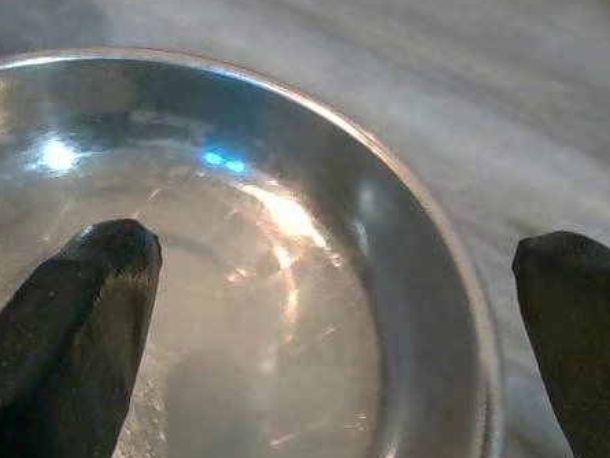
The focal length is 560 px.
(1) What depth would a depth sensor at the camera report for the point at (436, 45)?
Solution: The camera is 25.5cm from the point at (436, 45).
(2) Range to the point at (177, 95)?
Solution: 16.4cm or so.
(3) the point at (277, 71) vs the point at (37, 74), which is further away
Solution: the point at (277, 71)
